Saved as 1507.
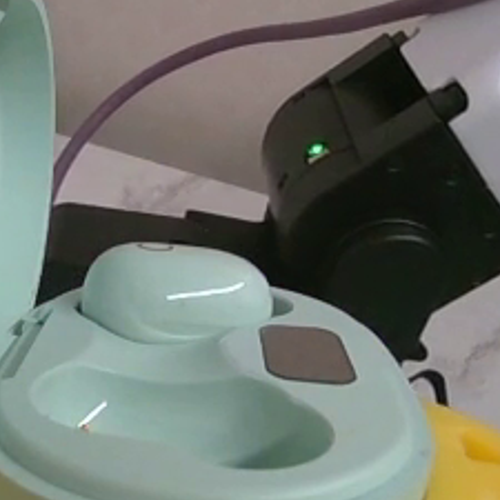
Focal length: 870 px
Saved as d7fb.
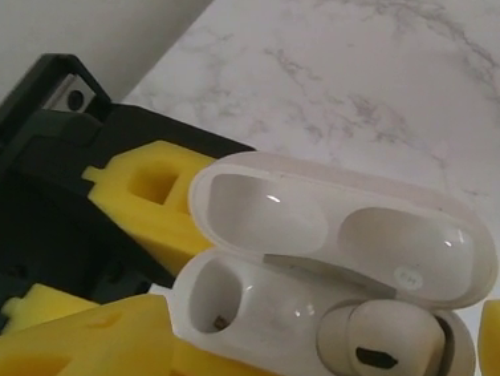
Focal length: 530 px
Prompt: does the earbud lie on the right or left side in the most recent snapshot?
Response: right

